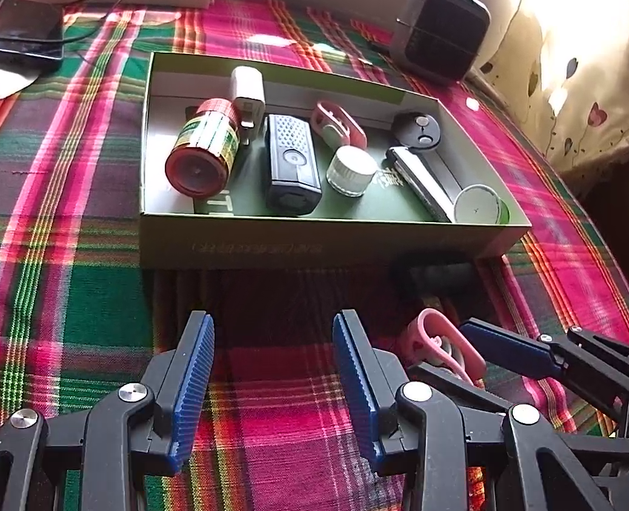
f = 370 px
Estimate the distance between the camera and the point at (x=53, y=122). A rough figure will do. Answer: 0.18 m.
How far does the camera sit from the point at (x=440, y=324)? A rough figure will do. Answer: I'd say 0.17 m.
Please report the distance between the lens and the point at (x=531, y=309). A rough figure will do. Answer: Its depth is about 0.23 m.
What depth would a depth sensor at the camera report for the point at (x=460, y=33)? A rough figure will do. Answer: It's about 0.39 m away.
